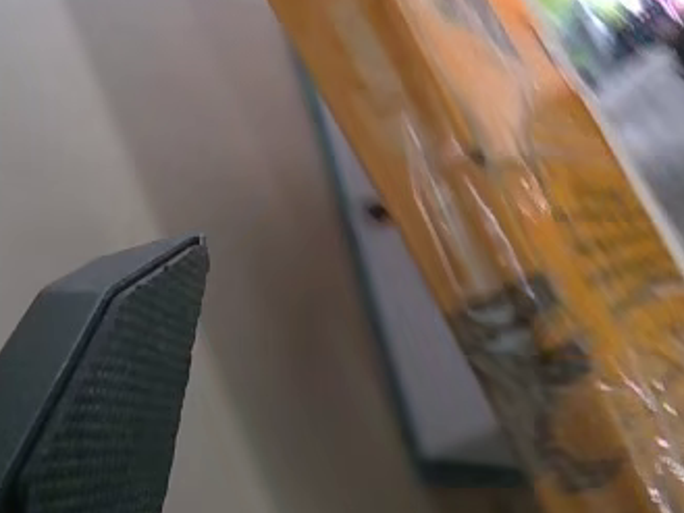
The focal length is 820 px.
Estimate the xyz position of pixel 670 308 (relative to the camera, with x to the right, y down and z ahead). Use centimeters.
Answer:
(9.5, 1.5, 23.4)

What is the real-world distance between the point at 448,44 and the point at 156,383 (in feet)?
0.42

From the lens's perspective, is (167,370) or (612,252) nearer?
(167,370)

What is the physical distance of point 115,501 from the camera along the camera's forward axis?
0.08 meters

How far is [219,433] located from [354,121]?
7.3cm

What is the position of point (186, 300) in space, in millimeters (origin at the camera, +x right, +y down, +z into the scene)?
(-18, 5, 97)

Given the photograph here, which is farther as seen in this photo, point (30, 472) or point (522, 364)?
point (522, 364)

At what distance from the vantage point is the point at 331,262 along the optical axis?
0.21m

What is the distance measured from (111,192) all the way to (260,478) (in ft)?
0.20

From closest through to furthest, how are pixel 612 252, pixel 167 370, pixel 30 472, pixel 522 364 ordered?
1. pixel 30 472
2. pixel 167 370
3. pixel 522 364
4. pixel 612 252

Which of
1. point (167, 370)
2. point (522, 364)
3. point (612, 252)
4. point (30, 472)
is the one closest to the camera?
point (30, 472)

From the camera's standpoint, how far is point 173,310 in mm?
92

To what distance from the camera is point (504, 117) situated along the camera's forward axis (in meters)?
0.20

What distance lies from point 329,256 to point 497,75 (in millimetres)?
65

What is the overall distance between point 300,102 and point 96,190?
99mm

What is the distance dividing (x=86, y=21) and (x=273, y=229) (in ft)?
0.21

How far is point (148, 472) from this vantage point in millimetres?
85

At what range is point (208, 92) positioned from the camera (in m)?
0.20

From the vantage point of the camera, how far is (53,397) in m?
0.07

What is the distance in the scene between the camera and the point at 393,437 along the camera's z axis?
0.644ft

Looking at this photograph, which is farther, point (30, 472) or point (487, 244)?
point (487, 244)

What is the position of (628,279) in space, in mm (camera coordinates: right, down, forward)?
(77, 6, 216)

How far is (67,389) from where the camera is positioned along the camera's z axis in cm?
6.7
